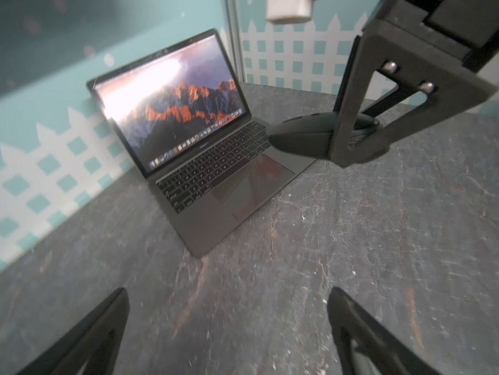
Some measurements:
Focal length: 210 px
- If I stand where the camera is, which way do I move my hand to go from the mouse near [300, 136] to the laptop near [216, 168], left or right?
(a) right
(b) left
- (b) left
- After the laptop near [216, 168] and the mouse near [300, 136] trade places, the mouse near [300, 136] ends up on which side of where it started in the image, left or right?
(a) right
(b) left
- (b) left
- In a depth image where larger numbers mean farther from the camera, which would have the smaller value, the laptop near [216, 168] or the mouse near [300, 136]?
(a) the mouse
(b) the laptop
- (a) the mouse
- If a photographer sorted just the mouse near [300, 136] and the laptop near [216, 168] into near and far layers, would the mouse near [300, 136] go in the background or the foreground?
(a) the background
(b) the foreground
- (b) the foreground
